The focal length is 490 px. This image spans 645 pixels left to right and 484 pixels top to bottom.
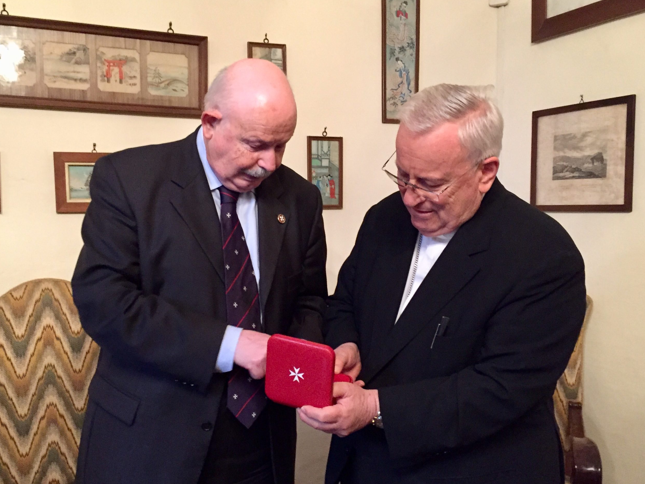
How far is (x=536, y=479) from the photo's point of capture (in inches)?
51.2

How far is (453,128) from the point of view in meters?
1.26

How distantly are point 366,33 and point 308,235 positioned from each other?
153cm

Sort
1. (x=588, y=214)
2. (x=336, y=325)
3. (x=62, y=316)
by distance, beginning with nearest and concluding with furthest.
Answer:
1. (x=336, y=325)
2. (x=62, y=316)
3. (x=588, y=214)

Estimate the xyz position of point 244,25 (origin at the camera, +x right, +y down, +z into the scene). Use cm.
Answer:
(-38, -106, 241)

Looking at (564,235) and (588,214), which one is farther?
(588,214)

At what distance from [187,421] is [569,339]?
103cm

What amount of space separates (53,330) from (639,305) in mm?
2542

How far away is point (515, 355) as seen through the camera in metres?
1.22

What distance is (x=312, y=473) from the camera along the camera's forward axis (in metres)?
2.63

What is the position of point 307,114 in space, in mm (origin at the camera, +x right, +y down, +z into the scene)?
(-79, -665, 2561)

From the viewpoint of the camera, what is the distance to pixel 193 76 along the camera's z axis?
7.62 ft

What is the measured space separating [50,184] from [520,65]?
250cm

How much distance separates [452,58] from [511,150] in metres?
0.63

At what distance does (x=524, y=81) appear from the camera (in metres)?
2.74

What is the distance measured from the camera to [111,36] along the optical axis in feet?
7.18

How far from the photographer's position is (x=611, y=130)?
90.5 inches

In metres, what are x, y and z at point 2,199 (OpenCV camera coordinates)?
(-1.37, -0.18, 2.10)

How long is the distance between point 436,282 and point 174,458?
85cm

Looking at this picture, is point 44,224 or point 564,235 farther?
point 44,224

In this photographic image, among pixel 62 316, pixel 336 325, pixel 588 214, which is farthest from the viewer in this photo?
pixel 588 214

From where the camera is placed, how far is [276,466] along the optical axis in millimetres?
1462
